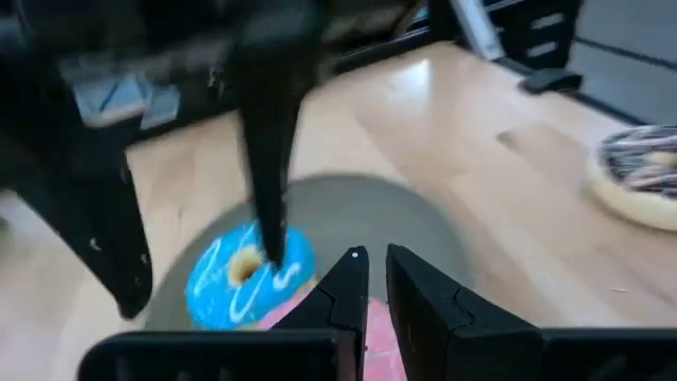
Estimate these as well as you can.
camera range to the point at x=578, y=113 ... 32.1 cm
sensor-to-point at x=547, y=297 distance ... 19.5 cm
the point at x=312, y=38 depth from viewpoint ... 10.0 cm
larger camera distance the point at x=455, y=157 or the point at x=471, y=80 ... The point at x=471, y=80
